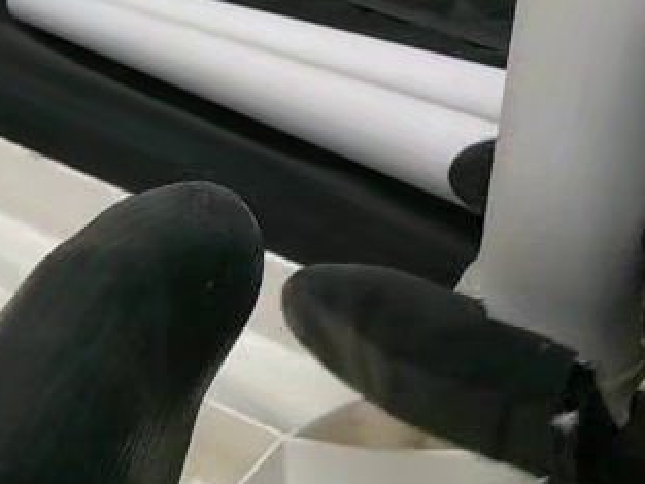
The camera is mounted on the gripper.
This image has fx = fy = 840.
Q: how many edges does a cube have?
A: a cube has 12 edges.
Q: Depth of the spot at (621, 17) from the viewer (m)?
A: 0.169 m
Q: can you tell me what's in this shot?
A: two dark rounded gripper fingers are in front of smooth white tube-like parts and a black surface, with pale tiles below.
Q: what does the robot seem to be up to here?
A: hard to tell, maybe reaching for something
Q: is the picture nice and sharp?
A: no, it's fairly soft and blurry, with little fine detail.
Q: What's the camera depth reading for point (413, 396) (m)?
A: 0.162 m
